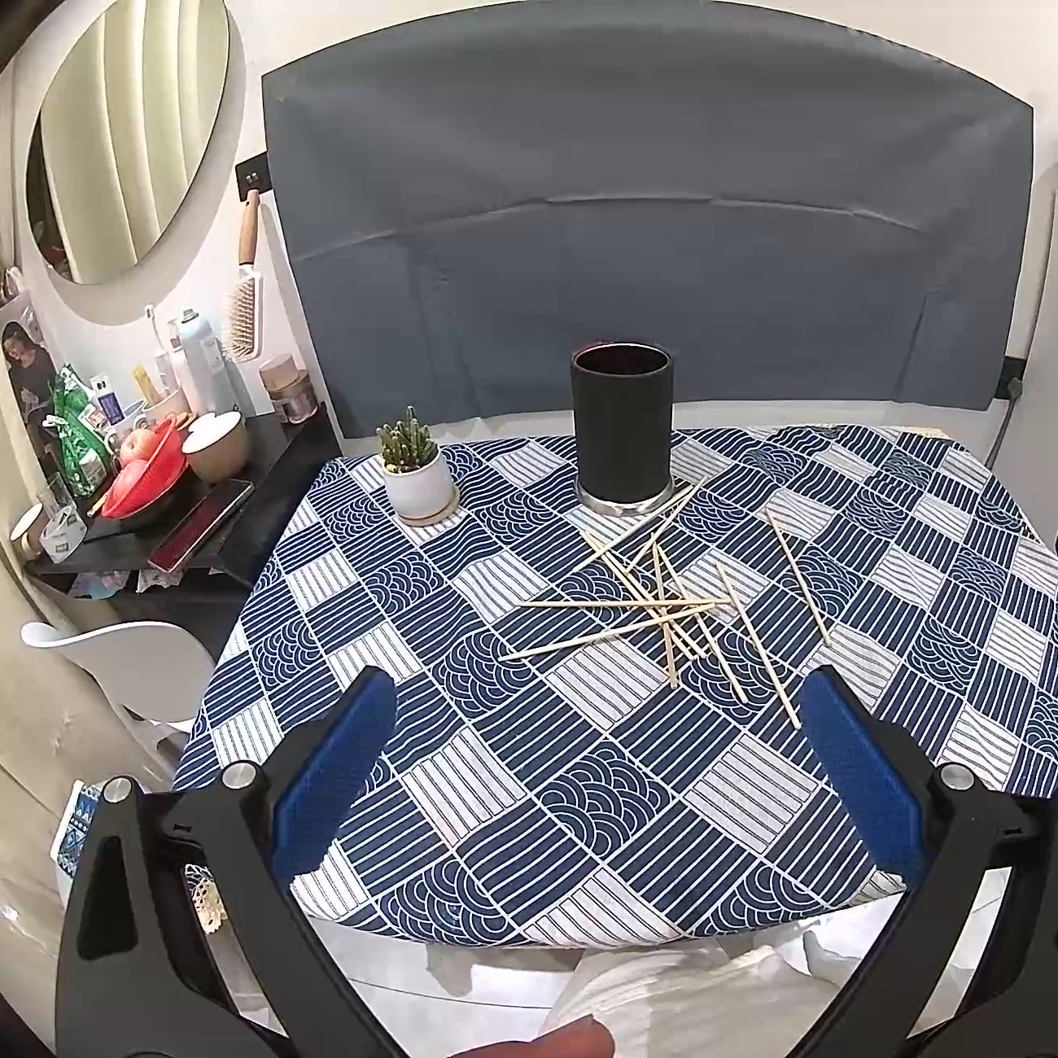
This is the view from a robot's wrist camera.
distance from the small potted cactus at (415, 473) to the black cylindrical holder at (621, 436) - 22.0 centimetres
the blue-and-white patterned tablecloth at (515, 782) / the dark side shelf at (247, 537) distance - 44.2 centimetres
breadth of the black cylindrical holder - 10.1 centimetres
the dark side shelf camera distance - 50.6 centimetres
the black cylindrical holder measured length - 19.5 centimetres
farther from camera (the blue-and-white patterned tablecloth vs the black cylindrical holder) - the black cylindrical holder
